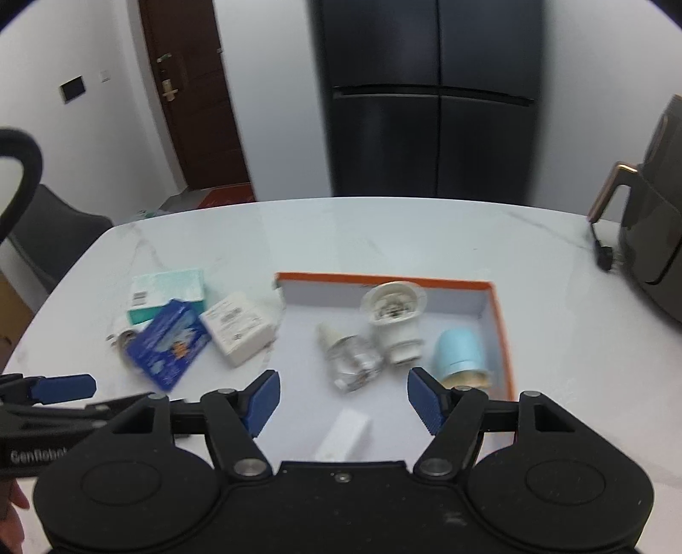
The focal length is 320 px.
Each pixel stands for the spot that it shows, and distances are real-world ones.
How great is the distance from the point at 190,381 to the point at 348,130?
110.2 centimetres

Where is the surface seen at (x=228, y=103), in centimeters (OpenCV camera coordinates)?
(-77.6, -132.7, 176.3)

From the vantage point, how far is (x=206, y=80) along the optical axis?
1.63 metres

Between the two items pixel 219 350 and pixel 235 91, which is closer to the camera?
pixel 219 350

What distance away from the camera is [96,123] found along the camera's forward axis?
4.248 feet

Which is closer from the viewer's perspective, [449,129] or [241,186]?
[449,129]

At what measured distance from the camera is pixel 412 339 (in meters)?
0.27

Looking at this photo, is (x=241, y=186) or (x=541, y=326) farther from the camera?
(x=241, y=186)

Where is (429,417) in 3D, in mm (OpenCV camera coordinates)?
(29, 40, 101)

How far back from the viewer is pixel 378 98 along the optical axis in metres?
1.00

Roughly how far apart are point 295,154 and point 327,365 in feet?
3.65

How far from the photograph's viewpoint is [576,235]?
1.388 ft

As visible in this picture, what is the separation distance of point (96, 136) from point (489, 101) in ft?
6.97

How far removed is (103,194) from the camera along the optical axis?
58.80 inches

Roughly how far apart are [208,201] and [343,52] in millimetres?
1579

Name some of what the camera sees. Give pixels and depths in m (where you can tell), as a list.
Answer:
- black fridge (431, 98): 0.972 m
- small white block (341, 434): 0.217 m
- orange-rimmed box (498, 315): 0.268 m
- dark chair (46, 230)
- clear bottle (350, 358)
- dark air fryer (652, 238)

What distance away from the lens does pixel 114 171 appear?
1544 mm

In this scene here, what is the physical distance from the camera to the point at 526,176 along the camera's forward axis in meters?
1.13
